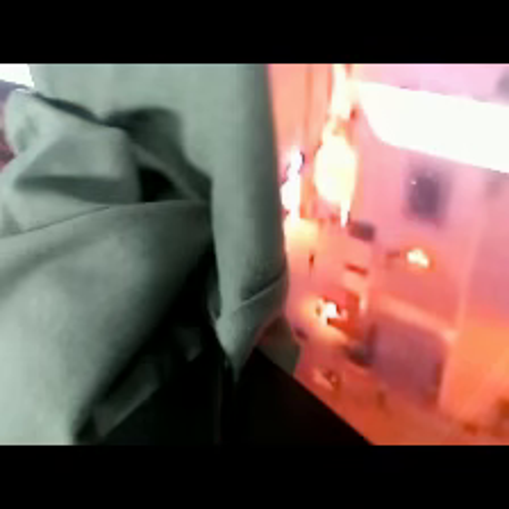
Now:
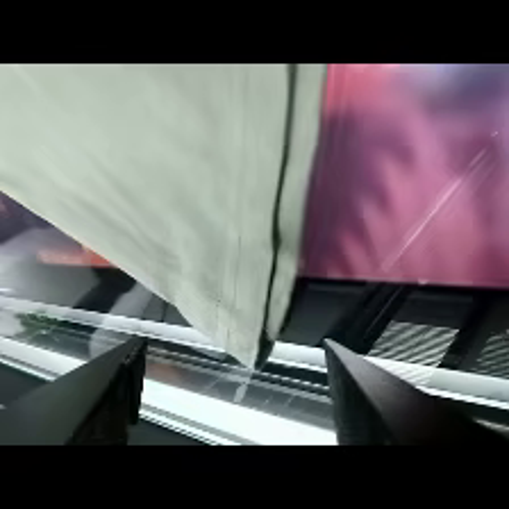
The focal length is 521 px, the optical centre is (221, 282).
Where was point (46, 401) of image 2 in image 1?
on the gripper
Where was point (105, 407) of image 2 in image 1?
on the gripper
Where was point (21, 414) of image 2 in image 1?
on the gripper
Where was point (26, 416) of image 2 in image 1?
on the gripper
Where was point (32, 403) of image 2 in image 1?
on the gripper
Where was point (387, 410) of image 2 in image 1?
on the gripper
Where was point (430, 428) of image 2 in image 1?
on the gripper
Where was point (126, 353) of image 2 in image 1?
on the gripper
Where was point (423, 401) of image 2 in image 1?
on the gripper
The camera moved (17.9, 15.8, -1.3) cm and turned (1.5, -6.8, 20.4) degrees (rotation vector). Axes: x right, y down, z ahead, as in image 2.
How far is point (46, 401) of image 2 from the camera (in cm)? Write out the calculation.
In image 1: it moves with the camera, so can't triangulate
Depth by eye ≈ 14.3 cm
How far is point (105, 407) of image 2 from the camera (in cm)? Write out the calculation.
In image 1: it moves with the camera, so can't triangulate
Depth by eye ≈ 16.6 cm
